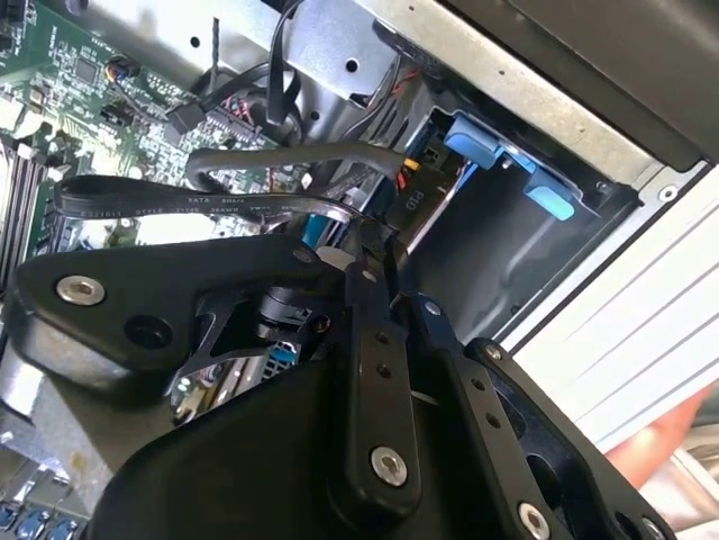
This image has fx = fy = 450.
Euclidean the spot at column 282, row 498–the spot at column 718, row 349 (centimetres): 42.9
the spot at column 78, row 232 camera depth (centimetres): 32.1
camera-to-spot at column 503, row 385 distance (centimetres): 10.5
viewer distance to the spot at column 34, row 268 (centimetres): 7.0
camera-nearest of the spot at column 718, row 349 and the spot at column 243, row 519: spot at column 243, row 519
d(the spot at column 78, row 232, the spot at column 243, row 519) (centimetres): 33.1
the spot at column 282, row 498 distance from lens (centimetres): 6.1
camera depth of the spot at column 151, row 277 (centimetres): 8.0
